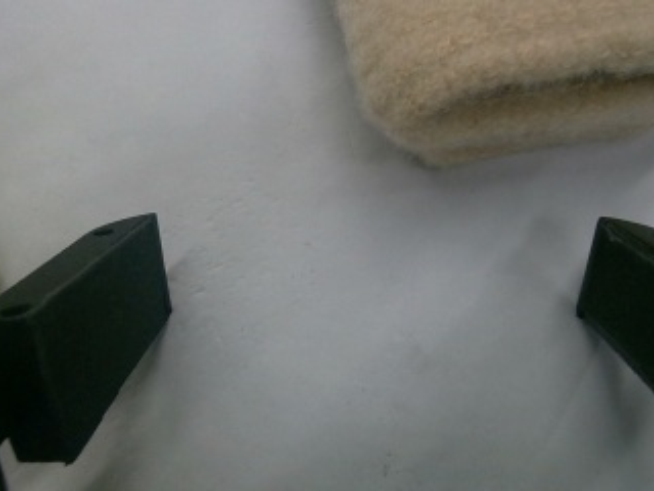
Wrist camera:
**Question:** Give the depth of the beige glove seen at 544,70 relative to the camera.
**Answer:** About 0.076 meters.

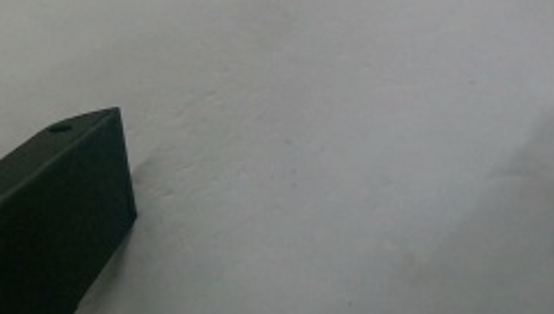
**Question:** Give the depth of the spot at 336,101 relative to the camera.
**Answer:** About 0.107 meters.

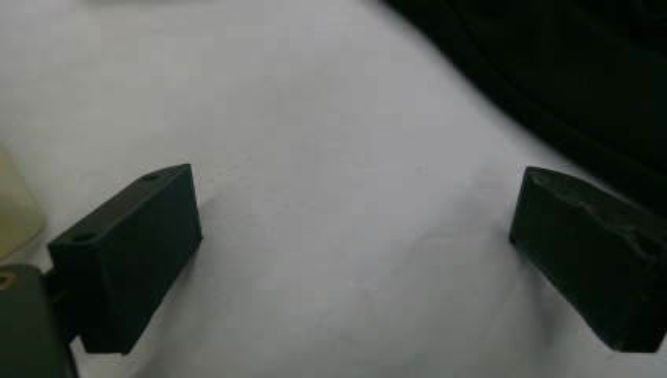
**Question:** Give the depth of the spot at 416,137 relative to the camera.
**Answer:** About 0.114 meters.

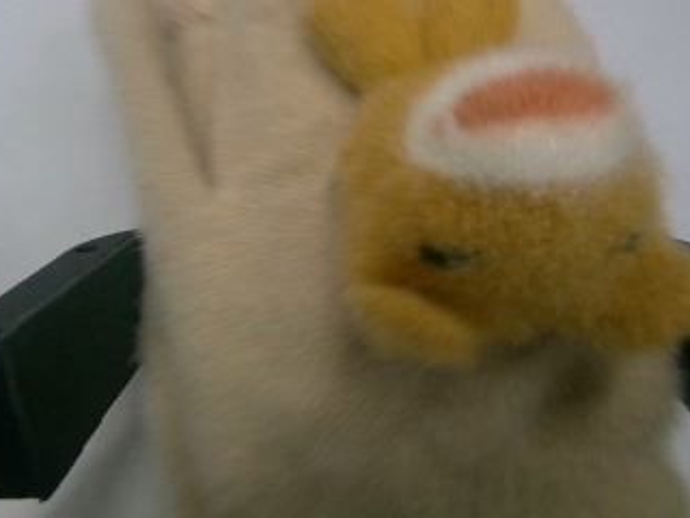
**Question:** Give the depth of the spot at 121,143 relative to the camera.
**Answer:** About 0.107 meters.

